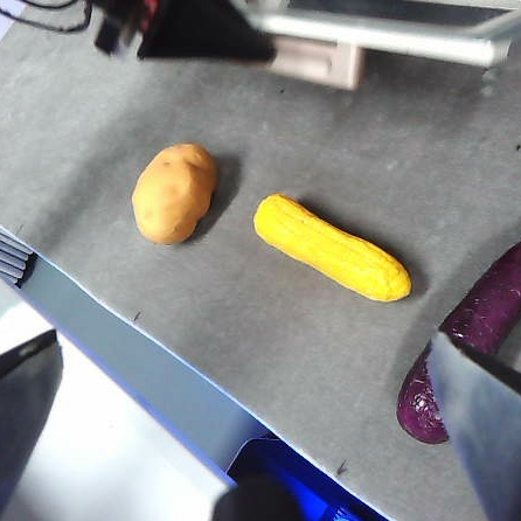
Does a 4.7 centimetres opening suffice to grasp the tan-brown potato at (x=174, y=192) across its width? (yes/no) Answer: no
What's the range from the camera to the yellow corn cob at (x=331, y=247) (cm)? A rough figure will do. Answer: 36 centimetres
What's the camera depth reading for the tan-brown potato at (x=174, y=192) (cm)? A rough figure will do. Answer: 43 centimetres
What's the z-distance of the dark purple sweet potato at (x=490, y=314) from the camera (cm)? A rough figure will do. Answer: 30 centimetres
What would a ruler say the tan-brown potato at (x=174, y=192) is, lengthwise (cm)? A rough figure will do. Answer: 9 centimetres
